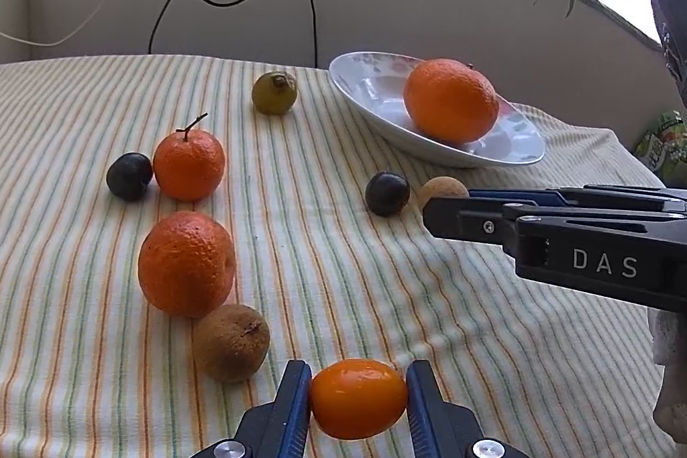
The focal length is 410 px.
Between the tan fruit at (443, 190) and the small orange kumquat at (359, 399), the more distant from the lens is the tan fruit.
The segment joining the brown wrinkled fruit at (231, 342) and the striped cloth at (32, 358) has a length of 8 centimeters.
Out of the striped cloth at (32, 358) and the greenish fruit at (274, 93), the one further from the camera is the greenish fruit.
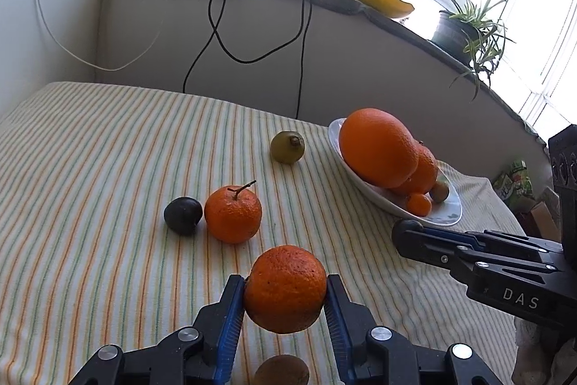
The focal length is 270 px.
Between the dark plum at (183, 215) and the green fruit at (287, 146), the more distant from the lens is the green fruit.
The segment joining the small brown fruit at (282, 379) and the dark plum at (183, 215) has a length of 11 centimeters.
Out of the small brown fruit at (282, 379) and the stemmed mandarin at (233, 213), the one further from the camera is the stemmed mandarin.
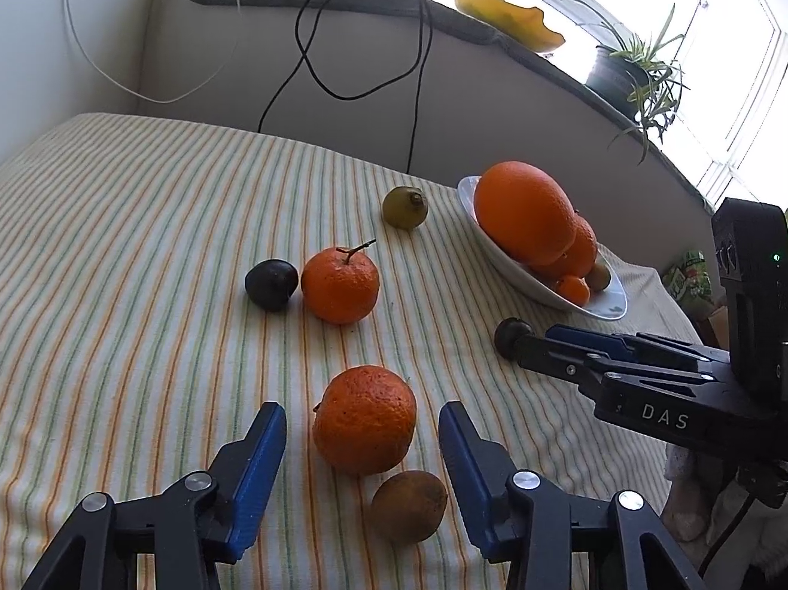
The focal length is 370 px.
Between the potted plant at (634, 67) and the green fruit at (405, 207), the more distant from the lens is the potted plant.
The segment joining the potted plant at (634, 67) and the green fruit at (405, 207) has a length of 55 centimeters.
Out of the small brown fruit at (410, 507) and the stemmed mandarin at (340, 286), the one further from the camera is the stemmed mandarin.
